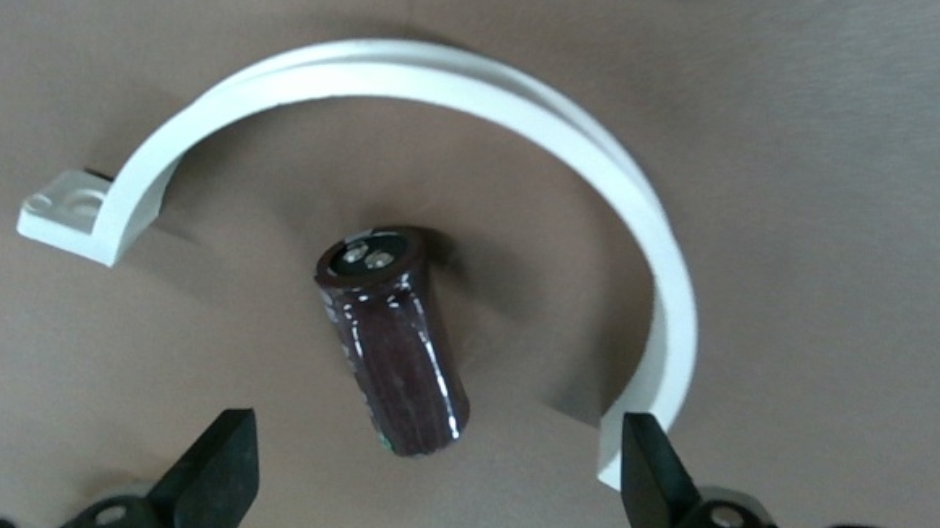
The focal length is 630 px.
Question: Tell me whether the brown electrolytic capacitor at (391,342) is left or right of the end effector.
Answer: left

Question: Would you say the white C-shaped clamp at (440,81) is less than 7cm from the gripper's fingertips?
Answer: no

